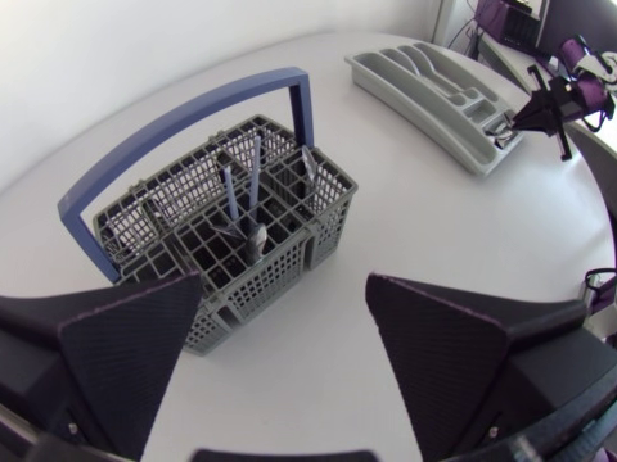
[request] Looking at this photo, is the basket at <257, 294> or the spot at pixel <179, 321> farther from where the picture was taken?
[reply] The basket at <257, 294> is the farther one.
